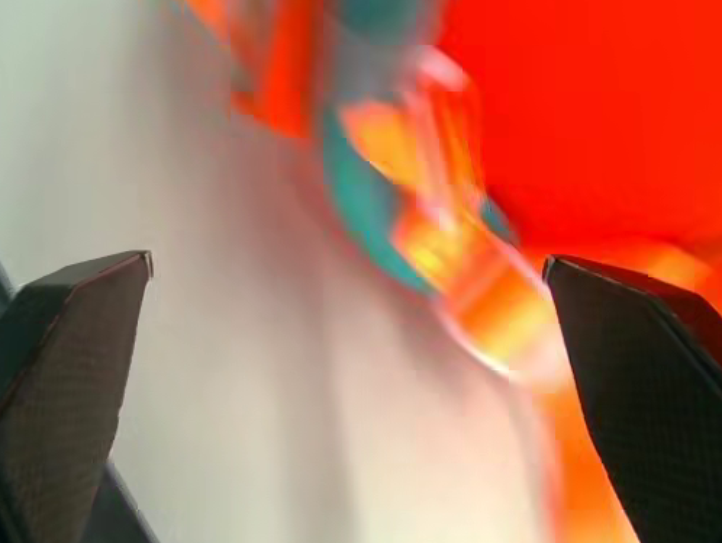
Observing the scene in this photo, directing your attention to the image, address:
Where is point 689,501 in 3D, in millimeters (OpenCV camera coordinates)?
(37, 26, 68)

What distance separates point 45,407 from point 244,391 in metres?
0.127

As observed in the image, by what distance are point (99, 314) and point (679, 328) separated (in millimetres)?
74

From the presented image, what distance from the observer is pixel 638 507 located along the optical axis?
3.07 inches

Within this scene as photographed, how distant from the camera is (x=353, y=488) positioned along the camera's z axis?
179mm

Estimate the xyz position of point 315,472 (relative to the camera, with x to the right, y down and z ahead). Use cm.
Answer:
(-1.4, 6.2, 17.9)

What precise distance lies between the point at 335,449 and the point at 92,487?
0.117m

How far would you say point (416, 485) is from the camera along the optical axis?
18.3 cm

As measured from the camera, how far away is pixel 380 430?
18.9 cm

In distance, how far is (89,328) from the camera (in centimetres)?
7.3

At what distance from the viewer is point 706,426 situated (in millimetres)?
65

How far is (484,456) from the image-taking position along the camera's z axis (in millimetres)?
191

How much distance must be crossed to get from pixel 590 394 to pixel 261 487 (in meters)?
0.116

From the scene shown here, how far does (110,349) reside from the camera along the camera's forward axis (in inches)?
3.19

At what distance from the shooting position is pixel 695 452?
0.219 ft

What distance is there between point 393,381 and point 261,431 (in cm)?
4.7

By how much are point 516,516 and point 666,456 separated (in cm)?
12.5

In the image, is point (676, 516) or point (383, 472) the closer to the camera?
point (676, 516)

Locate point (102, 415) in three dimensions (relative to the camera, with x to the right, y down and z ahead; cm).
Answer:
(-3.6, 2.0, 7.7)

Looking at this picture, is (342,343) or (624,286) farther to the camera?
(342,343)

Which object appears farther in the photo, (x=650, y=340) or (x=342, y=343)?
(x=342, y=343)
